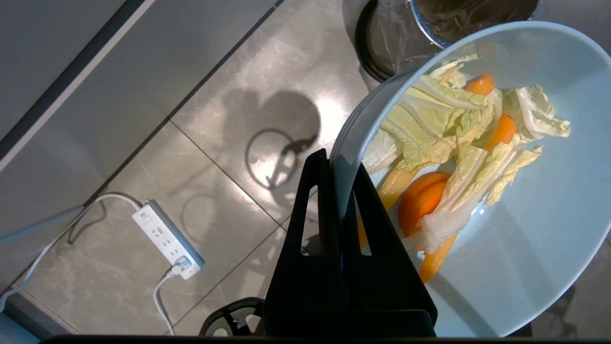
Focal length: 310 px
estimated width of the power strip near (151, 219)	2.5 in
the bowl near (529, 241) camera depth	6.5 in
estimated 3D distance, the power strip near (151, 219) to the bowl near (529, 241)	30.3 in
